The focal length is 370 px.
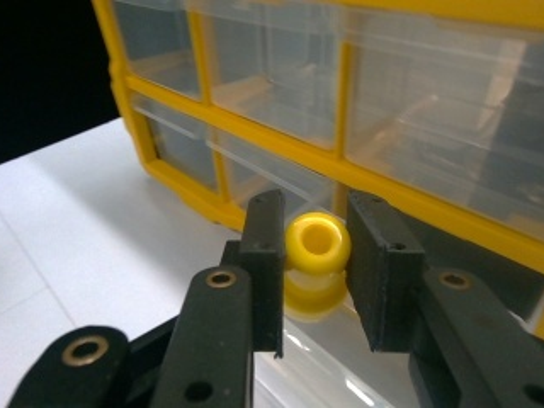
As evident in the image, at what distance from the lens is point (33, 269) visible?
1.079 feet

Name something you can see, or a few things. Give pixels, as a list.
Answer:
- yellow spool (315,259)

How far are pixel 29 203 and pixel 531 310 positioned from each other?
17.81 inches

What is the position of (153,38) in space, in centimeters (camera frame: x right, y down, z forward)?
(-9.4, -13.3, 29.7)

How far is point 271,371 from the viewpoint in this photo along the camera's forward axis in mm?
243

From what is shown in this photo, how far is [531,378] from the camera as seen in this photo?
0.156 ft

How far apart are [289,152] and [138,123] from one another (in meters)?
0.214

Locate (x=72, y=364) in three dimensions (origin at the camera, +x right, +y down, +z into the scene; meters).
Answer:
(-0.030, 0.024, 0.055)

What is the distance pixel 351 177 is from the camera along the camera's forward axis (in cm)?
20.9

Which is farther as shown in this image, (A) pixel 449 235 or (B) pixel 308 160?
(B) pixel 308 160

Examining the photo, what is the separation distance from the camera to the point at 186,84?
0.956 feet

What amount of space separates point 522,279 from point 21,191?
1.560ft

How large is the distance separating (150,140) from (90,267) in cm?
14.7

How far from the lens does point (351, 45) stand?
176 mm

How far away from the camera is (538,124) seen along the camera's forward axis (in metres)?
0.137

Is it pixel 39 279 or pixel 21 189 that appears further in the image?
pixel 21 189

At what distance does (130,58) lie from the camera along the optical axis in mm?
337

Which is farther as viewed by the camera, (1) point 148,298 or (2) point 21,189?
(2) point 21,189
